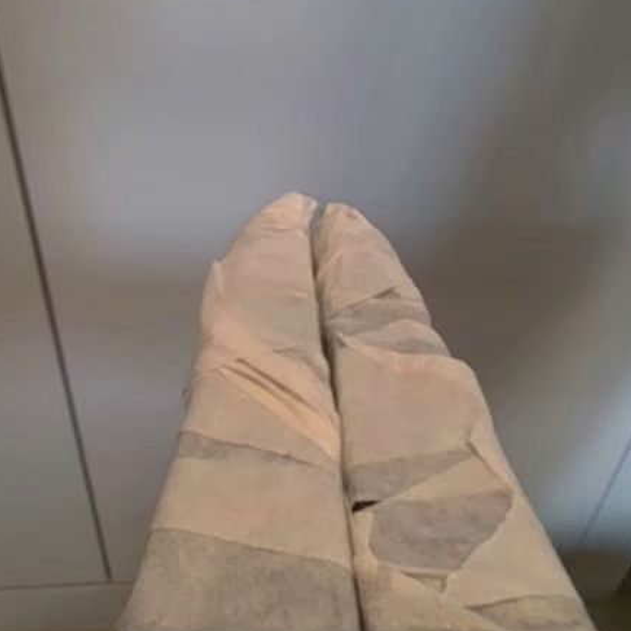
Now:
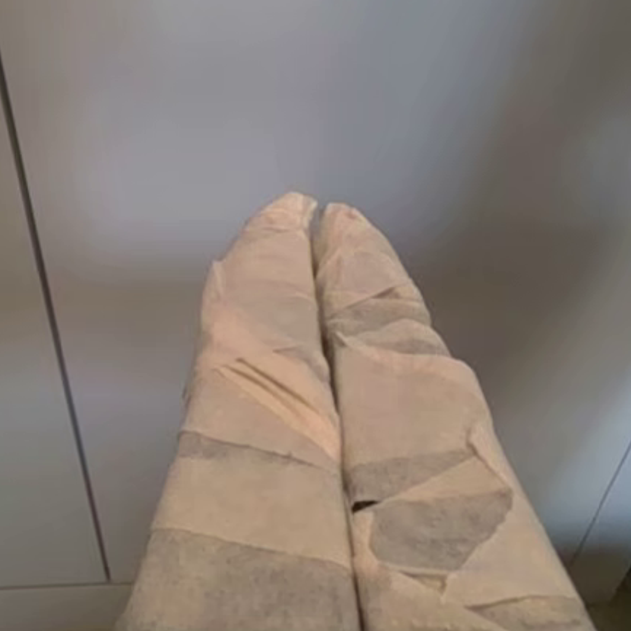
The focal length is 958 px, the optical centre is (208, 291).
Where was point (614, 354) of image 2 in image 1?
[613, 353]
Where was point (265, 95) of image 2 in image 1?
[263, 95]
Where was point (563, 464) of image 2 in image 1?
[562, 463]
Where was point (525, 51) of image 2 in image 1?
[522, 50]
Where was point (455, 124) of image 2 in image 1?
[453, 123]
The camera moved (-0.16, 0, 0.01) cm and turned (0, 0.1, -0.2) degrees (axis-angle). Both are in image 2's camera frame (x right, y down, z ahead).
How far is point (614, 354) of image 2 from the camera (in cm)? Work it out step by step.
Same point in image 1: (613, 353)
Lens distortion: small
Corrected for the turn = (613, 353) rotated by (0, -0.1, 0.2) degrees = (611, 354)
Disparity in x = 611 − 614 = -3 px, too small to triangulate
Depth by eye ≈ 71.6 cm
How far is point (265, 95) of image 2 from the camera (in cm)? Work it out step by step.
Same point in image 1: (263, 95)
Lens distortion: small
Corrected for the turn = (263, 95) rotated by (0, -0.1, 0.2) degrees = (262, 95)
Disparity in x = 262 − 265 = -3 px, too small to triangulate
Depth by eye ≈ 53.1 cm
